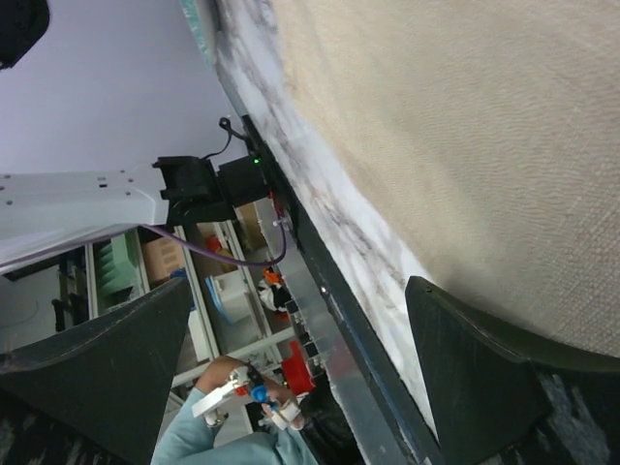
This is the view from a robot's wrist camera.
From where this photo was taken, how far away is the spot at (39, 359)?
about 7 centimeters
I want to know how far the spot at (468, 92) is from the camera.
about 11 centimeters
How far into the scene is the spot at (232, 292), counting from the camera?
about 235 centimeters
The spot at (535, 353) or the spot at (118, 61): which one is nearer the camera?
the spot at (535, 353)
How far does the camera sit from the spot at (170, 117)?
about 72 centimeters
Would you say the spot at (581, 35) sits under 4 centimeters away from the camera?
no
